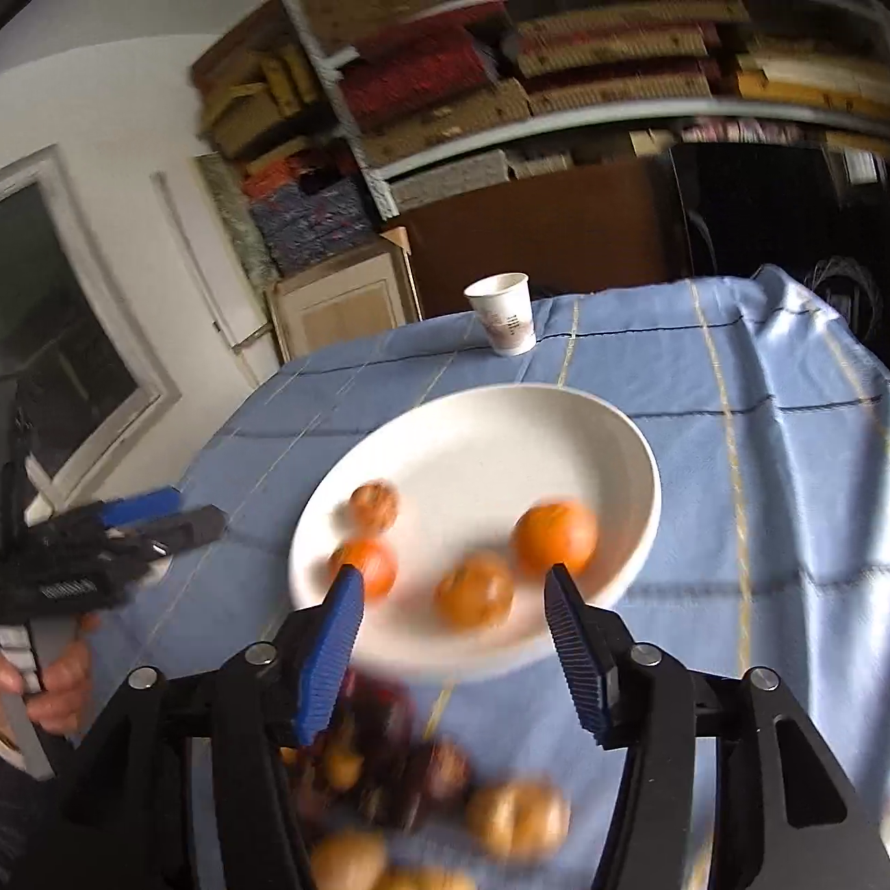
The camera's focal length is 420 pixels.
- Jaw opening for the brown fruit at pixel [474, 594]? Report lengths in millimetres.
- Approx. 42 mm.
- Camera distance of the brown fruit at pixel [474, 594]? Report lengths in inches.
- Approx. 8.1 in.
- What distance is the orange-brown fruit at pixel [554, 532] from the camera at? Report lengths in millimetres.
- Approx. 214 mm.
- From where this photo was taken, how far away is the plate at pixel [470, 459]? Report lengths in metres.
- Approx. 0.349 m.
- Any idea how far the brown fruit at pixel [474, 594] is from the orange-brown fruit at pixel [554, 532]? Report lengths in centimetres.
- Approx. 5.2 cm.
